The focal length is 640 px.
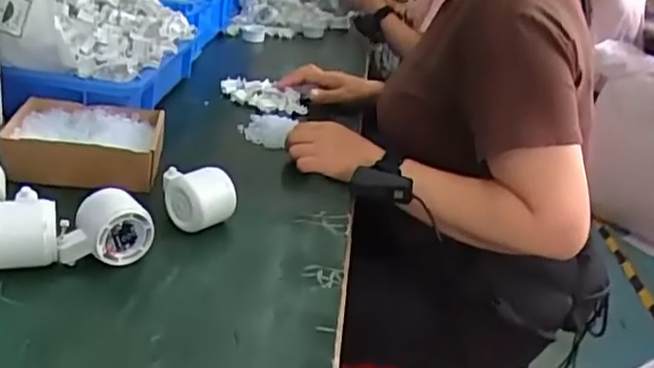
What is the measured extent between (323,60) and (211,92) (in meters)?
0.949

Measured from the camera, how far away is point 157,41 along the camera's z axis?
90.2cm

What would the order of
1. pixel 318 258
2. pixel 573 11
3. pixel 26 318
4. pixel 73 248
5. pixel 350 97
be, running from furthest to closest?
pixel 350 97 → pixel 573 11 → pixel 318 258 → pixel 73 248 → pixel 26 318

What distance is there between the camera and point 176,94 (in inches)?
42.05

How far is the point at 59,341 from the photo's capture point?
488mm

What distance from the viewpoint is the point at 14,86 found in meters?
0.784

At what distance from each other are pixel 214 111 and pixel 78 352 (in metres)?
0.593

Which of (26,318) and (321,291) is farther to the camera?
(321,291)

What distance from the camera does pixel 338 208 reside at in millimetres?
753

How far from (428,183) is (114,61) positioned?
439 millimetres

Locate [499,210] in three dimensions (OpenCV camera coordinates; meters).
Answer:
(0.196, 0.030, 0.747)

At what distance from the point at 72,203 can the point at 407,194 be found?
0.385 metres

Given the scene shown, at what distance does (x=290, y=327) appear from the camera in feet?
1.801

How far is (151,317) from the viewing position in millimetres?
531

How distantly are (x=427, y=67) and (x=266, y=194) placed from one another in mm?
258

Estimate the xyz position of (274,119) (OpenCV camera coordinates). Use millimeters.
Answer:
(-81, -98, 977)

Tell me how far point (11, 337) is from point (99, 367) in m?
0.078

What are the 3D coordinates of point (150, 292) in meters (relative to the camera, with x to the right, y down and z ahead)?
(-0.156, 0.096, 0.566)

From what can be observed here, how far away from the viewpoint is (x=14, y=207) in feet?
1.854

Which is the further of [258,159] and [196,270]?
[258,159]

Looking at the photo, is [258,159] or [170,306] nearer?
[170,306]

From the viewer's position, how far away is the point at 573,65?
784 mm

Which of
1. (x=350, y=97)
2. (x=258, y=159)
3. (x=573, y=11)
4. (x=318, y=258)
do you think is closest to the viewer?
(x=318, y=258)
